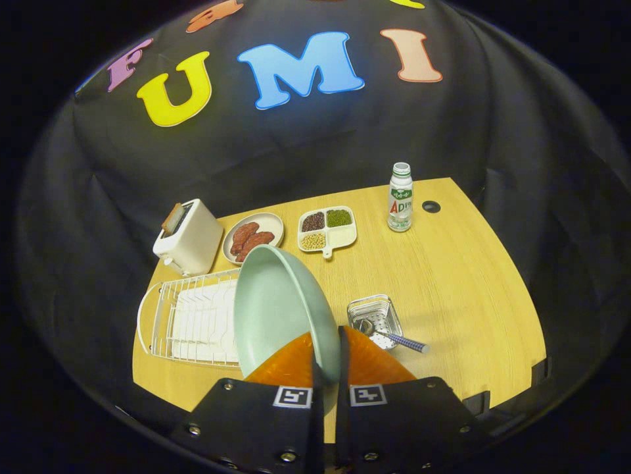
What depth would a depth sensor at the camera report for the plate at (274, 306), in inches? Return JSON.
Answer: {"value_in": 8.4}
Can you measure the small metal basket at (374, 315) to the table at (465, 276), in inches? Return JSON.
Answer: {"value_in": 8.8}
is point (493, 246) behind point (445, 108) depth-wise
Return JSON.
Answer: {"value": false}
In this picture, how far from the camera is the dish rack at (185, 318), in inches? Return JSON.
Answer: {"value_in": 18.0}
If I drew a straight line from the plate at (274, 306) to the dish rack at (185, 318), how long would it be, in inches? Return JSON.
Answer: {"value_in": 16.7}
